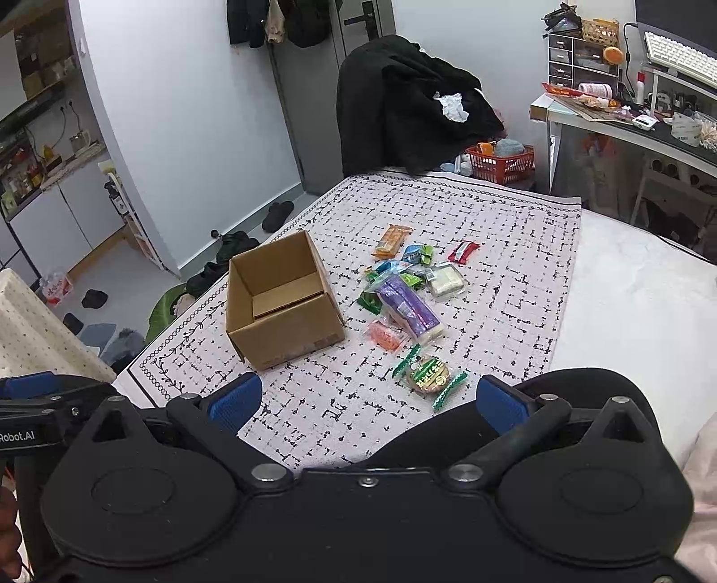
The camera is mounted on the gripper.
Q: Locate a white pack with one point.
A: (x=445, y=278)
